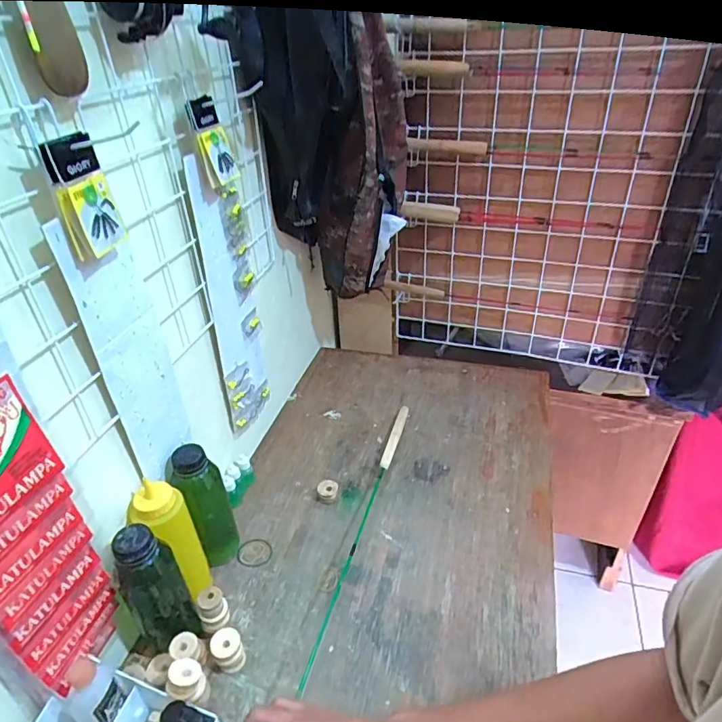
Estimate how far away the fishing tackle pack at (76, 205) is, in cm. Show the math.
Edge pixels: (61, 137), (104, 256)
True size ≈ 11.0 cm
Apparent size = √((104 − 61)² + (256 − 137)²) = 127 px
Focal length ≈ 510 px
Distance from the camera = focal length × true size ÷ apparent size = 510 × 11.0 ÷ 127 = 44.2 cm
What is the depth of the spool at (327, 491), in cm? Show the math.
Edge pixels: (327, 479), (327, 503)
True size ≈ 3.8 cm
Apparent size = 503 − 479 = 24 px
Distance from the camera = focal length × true size ÷ apparent size = 510 × 3.8 ÷ 24 = 80.8 cm
